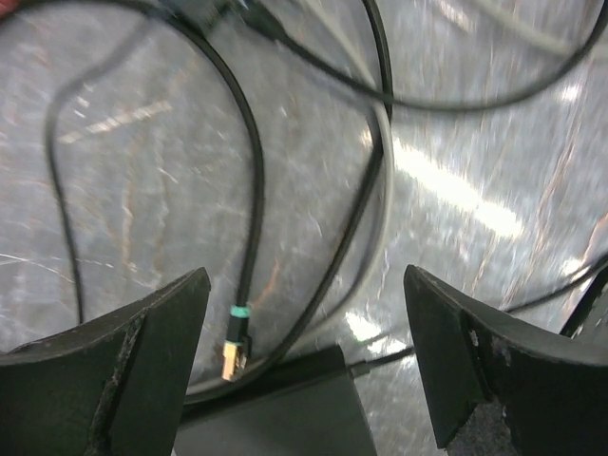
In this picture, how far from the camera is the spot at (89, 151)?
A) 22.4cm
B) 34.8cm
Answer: A
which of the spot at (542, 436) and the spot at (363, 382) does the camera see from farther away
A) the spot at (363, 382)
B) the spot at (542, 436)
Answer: A
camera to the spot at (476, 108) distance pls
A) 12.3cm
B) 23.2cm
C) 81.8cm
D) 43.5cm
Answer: B
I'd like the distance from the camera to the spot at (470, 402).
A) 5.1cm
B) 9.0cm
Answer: B
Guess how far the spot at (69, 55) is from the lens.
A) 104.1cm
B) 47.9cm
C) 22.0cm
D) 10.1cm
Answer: C
